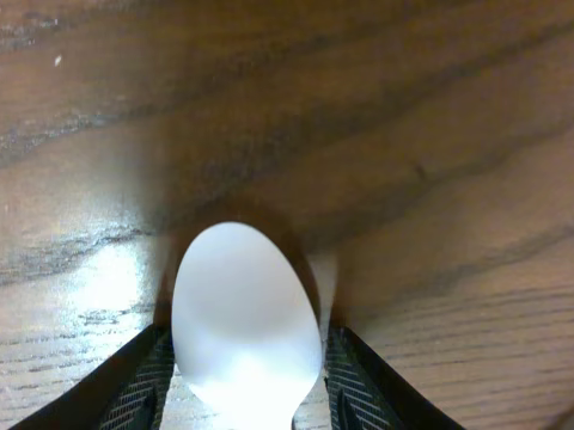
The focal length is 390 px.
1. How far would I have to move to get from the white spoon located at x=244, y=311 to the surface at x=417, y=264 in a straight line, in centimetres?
4.1 centimetres
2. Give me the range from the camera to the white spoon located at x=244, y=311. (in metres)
0.085 metres
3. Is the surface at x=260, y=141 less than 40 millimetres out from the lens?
no
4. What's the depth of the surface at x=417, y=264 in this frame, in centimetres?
9.2 centimetres
